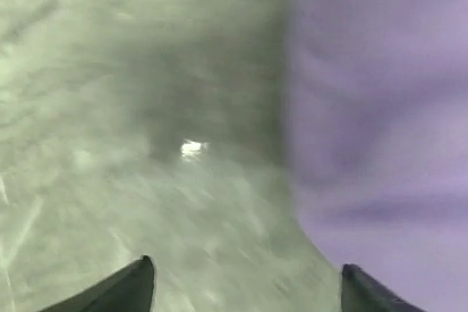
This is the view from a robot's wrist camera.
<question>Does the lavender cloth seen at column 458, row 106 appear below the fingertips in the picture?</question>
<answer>No</answer>
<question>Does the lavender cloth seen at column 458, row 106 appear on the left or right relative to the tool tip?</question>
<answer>Right</answer>
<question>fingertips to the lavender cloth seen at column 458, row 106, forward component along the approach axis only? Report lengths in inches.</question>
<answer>About 2.5 in</answer>
